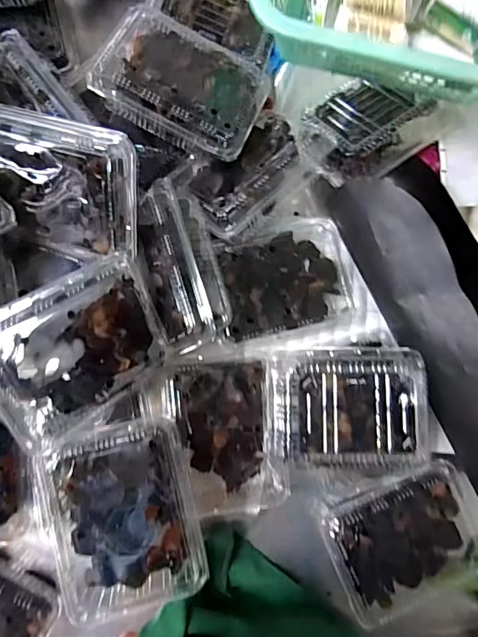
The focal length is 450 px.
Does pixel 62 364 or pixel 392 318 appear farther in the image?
pixel 392 318

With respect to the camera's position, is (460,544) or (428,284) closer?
(428,284)

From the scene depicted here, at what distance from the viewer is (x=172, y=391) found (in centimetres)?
50.2

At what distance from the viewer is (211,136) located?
1.573 ft

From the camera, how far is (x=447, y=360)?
490 millimetres

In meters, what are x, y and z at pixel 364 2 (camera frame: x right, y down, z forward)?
(0.116, -0.293, 0.418)

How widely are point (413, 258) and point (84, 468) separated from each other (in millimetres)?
406

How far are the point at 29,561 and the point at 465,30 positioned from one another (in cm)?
72.0

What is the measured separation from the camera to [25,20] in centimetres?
55.0

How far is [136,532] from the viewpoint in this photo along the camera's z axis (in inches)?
17.34

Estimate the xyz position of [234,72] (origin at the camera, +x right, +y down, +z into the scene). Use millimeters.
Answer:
(-5, -278, 512)

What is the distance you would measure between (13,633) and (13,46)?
605 millimetres

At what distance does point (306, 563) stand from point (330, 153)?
1.616 ft

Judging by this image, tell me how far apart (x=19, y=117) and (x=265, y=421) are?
39.3cm

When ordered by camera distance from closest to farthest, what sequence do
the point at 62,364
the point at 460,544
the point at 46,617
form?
1. the point at 62,364
2. the point at 46,617
3. the point at 460,544

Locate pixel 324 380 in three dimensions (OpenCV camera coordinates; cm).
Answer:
(8.7, 6.3, 45.9)

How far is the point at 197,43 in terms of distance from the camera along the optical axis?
0.52m

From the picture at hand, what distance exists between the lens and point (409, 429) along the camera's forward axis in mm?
459

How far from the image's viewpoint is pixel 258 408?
0.52m

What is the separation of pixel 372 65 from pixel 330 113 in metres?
0.12

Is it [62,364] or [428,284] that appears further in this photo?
[428,284]

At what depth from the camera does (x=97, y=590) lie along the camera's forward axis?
0.45 meters

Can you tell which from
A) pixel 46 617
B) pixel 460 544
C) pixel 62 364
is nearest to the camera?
pixel 62 364
